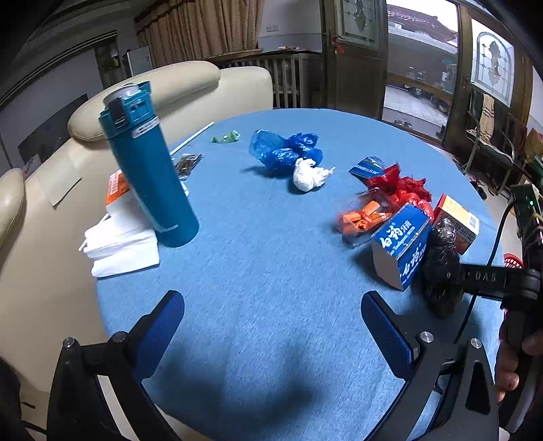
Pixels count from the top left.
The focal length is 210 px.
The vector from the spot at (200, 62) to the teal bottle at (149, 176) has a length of 611mm.
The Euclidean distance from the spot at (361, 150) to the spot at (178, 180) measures 393mm.
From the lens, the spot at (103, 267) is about 235mm away.
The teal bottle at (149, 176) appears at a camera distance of 193mm.
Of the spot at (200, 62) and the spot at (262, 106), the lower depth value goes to the spot at (200, 62).
